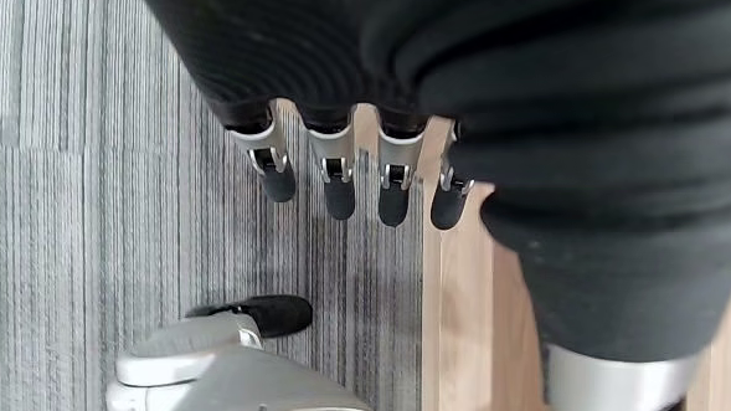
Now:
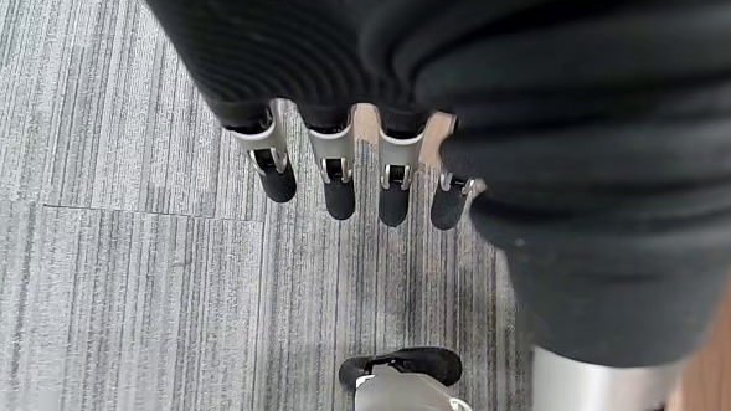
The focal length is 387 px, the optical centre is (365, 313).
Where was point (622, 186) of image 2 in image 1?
on the gripper
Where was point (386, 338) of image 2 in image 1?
[236, 286]
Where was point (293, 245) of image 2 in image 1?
[121, 183]
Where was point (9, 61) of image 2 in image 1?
out of view
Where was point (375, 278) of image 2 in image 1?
[222, 224]
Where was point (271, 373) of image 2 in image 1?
[104, 324]
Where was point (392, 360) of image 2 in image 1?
[238, 308]
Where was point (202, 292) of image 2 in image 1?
[11, 235]
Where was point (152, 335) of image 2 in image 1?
out of view
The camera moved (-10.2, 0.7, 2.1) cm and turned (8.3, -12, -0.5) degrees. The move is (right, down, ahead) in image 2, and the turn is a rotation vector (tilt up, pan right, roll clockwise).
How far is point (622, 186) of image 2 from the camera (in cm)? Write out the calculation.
In image 1: it moves with the camera, so can't triangulate
Estimated depth ≈ 5.2 cm
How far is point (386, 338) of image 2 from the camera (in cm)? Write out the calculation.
In image 1: (236, 286)
Lens distortion: small
With the camera's turn undone = (236, 286) rotated by (-8.3, 12, 0.5) degrees = (321, 342)
Parallax in x = 321 − 386 = -65 px
Pixels from centre = 321 − 365 = -44 px
Depth = (focal length × move right − pixels from centre × move ahead) / parallax = (387 × (-10.2) − (-44) × 2.1) / (-65) = (-3947.4 − (-92.4)) / (-65) = -3855 / (-65) = 59.3 cm
